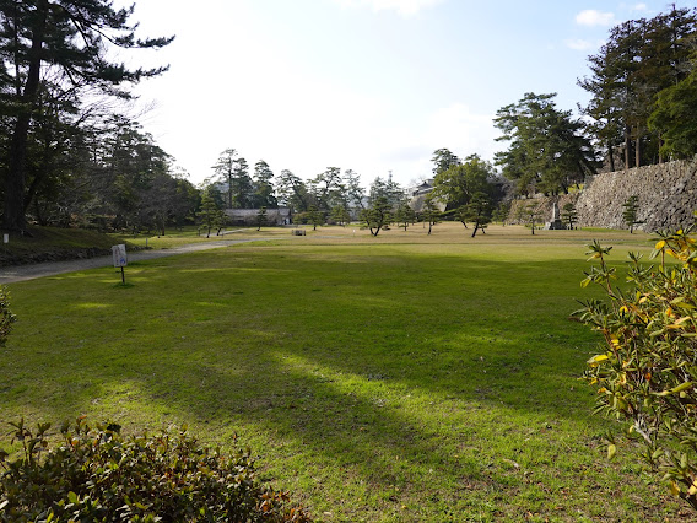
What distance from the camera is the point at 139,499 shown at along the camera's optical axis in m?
1.70

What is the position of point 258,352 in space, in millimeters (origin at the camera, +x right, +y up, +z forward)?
(-1402, -1416, 6144)

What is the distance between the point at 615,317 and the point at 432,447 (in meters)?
2.21

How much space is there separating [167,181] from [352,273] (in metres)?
53.4

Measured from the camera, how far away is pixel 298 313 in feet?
28.2

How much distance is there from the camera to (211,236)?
4916cm

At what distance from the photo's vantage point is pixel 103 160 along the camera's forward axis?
2356cm

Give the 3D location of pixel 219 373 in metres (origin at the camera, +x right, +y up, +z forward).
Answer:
(-1.75, -1.51, 5.33)

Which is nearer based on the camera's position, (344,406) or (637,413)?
(637,413)

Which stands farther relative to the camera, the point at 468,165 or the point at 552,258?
the point at 468,165

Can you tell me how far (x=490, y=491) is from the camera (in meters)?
3.06

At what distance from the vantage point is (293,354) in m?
6.10

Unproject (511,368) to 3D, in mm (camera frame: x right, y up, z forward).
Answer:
(2222, -1471, 5504)

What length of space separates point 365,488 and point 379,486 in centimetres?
12

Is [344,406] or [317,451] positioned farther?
[344,406]

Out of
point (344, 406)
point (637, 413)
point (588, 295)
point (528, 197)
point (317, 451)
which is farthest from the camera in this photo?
point (528, 197)

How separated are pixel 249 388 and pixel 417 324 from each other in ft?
12.3

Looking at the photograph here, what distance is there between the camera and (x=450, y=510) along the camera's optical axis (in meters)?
2.86

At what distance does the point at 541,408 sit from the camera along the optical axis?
438 centimetres

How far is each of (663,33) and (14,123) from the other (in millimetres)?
49743

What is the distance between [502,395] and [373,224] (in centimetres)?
4527

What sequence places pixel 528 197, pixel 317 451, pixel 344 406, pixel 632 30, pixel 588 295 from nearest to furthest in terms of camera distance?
1. pixel 317 451
2. pixel 344 406
3. pixel 588 295
4. pixel 632 30
5. pixel 528 197

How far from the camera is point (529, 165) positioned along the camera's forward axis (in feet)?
192
